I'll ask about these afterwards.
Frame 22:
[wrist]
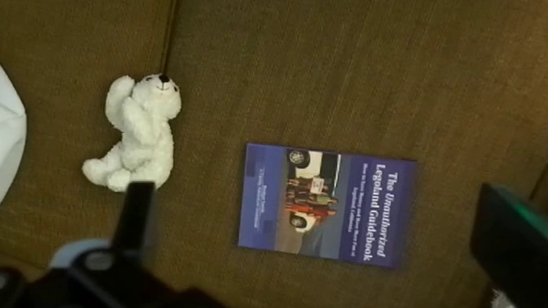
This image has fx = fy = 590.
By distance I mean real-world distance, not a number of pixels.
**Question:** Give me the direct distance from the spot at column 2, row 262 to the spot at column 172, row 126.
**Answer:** Roughly 356 millimeters.

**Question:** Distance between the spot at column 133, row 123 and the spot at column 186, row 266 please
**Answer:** Roughly 241 millimeters.

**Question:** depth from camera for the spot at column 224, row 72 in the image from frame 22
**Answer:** Roughly 821 millimeters.

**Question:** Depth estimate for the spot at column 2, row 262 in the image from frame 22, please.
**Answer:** Roughly 894 millimeters.

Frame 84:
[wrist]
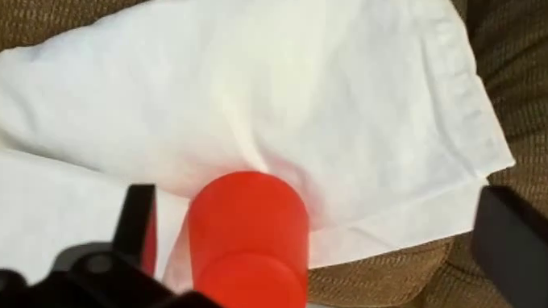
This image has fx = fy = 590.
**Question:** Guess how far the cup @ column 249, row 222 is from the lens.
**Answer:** Roughly 323 millimeters.

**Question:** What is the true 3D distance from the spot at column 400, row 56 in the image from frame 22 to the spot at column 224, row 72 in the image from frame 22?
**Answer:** Roughly 234 millimeters.

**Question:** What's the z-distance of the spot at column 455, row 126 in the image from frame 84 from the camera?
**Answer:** Roughly 345 millimeters.

